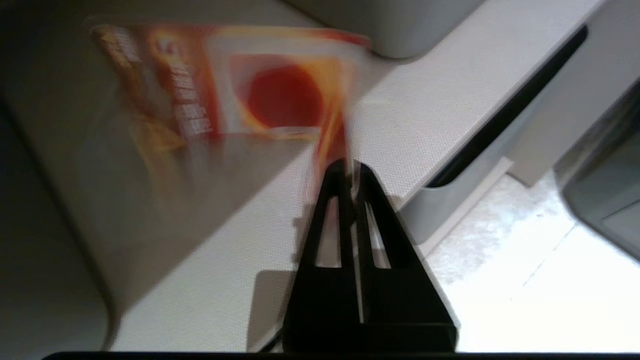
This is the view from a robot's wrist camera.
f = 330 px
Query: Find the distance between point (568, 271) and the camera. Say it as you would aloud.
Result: Fifty-six centimetres.
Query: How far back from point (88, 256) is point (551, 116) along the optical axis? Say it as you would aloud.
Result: Twenty-two centimetres.
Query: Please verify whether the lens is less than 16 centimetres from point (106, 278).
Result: No.
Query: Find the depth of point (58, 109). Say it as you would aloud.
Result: Twenty-eight centimetres.
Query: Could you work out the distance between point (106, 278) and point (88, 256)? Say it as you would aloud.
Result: Two centimetres.
